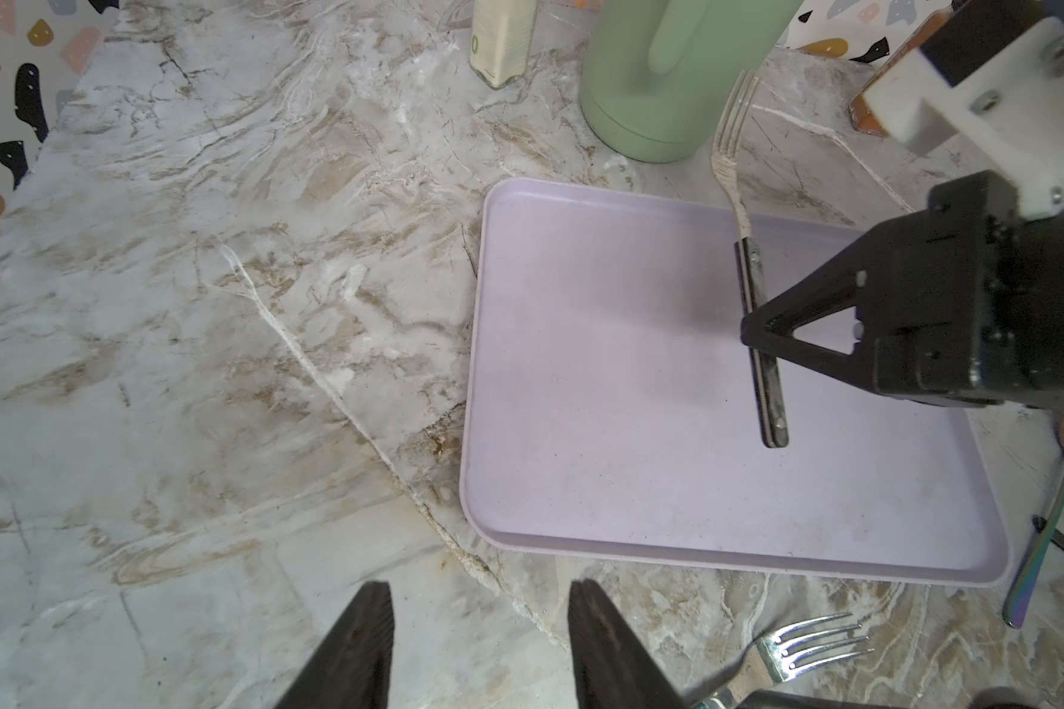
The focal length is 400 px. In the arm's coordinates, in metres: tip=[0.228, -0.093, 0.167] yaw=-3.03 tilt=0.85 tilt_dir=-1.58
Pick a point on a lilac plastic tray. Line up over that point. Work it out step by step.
Lilac plastic tray: pixel (618, 459)
Where the gripper would land: (450, 558)
Offset right in the image ≈ 0.111 m
Offset up in the image ≈ 0.056 m
Image right, in the arm's axes = (cos(yaw), sin(yaw)) = (cos(-3.03), sin(-3.03)) = (-0.994, -0.111)
Image up, in the arm's axes = (-sin(yaw), cos(yaw)) = (0.111, -0.994)
Move = offset right * image right + offset up * image up = 0.111 * (-0.994, -0.111) + 0.056 * (0.111, -0.994) = (-0.104, -0.068) m
Target = tip + move = (0.228, -0.093) + (-0.104, -0.068) = (0.124, -0.161) m
Distance to move = sqrt((-0.104)^2 + (-0.068)^2) = 0.124 m
Lined up before the move (within 0.02 m)? 0.124 >= 0.02, so no
